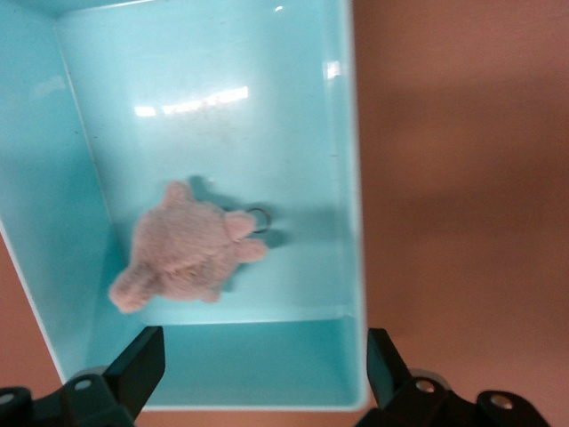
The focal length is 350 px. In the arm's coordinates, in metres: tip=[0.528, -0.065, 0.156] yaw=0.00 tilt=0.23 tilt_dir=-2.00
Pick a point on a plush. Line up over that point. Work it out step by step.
Plush: pixel (190, 244)
Spot straight below the gripper: (292, 233)
Gap right in the picture ≈ -0.071 m
Gap up in the picture ≈ 0.014 m, ignoring height (the point only appears below the landing spot because of the viewpoint)
Picture right, in the arm's axes = (cos(yaw), sin(yaw)) = (cos(0.00), sin(0.00)) = (1.000, 0.000)
Picture up, in the arm's axes = (-sin(yaw), cos(yaw)) = (0.000, 1.000)
Move = gap right * picture right + gap up * picture up = -0.071 * (1.000, 0.000) + 0.014 * (0.000, 1.000) = (-0.071, 0.014) m
Goal = tip + move = (0.528, -0.065) + (-0.071, 0.014) = (0.457, -0.051) m
Distance to move = sqrt((-0.071)^2 + 0.014^2) = 0.072 m
Lined up to begin with (within 0.02 m)? 0.072 >= 0.02, so no
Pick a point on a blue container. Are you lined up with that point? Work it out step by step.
Blue container: pixel (226, 95)
Spot straight below the gripper: (292, 233)
Gap right in the picture ≈ -0.053 m
Gap up in the picture ≈ 0.122 m
Picture right, in the arm's axes = (cos(yaw), sin(yaw)) = (cos(0.00), sin(0.00)) = (1.000, 0.000)
Picture up, in the arm's axes = (-sin(yaw), cos(yaw)) = (0.000, 1.000)
Move = gap right * picture right + gap up * picture up = -0.053 * (1.000, 0.000) + 0.122 * (0.000, 1.000) = (-0.053, 0.122) m
Goal = tip + move = (0.528, -0.065) + (-0.053, 0.122) = (0.475, 0.057) m
Distance to move = sqrt((-0.053)^2 + 0.122^2) = 0.133 m
Lined up (within 0.02 m)? 0.133 >= 0.02, so no
